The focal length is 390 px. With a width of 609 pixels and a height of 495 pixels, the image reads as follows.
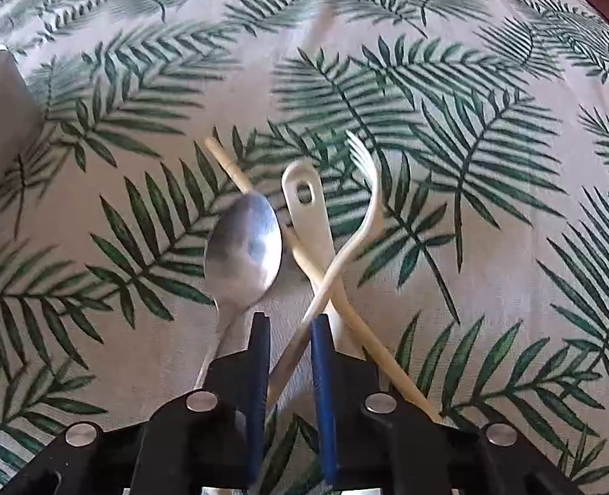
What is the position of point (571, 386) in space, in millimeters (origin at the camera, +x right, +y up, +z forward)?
(107, -57, 123)

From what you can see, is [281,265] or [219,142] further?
[219,142]

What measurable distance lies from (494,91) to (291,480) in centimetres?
23.9

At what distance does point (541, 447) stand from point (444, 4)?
33.6cm

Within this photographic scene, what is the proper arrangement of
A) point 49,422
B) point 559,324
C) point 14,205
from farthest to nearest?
point 14,205 > point 559,324 > point 49,422

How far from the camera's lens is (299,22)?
0.826 ft

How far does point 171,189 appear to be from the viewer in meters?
0.171

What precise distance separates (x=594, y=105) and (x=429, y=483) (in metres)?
0.292

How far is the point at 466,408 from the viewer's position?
12.2 centimetres

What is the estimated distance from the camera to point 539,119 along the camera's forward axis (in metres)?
0.203

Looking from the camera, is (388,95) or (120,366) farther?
(388,95)

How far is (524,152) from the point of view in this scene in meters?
0.187

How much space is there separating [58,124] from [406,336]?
22.5 cm

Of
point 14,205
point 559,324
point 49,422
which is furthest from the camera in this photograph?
point 14,205

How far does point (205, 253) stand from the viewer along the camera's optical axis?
0.146 meters

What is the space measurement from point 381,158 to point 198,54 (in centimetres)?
14.4

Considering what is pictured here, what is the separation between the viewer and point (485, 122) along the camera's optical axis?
19.8 cm

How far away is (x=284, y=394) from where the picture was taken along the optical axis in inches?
4.97

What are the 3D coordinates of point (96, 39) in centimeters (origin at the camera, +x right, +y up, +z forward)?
(-16.9, 16.8, 25.3)

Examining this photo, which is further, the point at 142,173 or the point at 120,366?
the point at 142,173

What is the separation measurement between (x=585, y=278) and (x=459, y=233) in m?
0.068

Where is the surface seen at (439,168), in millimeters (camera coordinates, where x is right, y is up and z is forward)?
(65, 37, 179)

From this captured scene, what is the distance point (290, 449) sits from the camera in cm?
11.7
